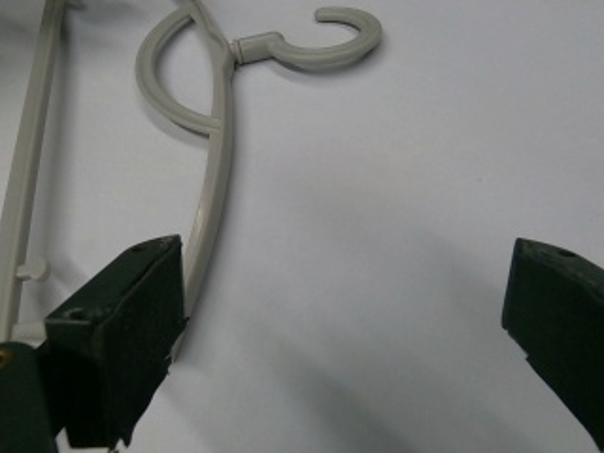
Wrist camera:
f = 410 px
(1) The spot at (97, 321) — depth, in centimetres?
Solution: 6.0 cm.
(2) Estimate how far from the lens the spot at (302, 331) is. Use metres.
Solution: 0.143 m.
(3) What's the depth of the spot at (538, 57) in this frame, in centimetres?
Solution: 21.1 cm.
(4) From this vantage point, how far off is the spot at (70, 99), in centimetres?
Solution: 22.7 cm.
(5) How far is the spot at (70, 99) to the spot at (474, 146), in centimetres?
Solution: 21.4 cm.
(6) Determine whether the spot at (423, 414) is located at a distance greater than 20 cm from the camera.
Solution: Nope.
